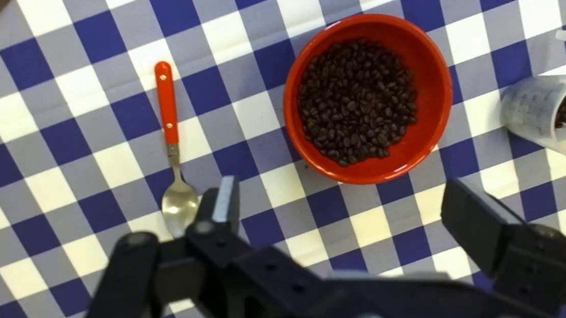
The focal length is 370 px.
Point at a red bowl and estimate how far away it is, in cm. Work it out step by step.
Pixel: (434, 87)
Opposite edges: (292, 144), (442, 56)
Size in pixels = sqrt((442 - 292)^2 + (144 - 56)^2) = 174 px
Real size: about 16.3 cm
Depth = focal length * real size / size in pixels = 370 * 16.3 / 174 = 34.7 cm
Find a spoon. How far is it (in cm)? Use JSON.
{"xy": [172, 141], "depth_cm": 40.4}
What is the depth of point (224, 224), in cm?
11.6
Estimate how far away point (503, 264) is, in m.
0.095
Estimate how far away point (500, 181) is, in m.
0.443
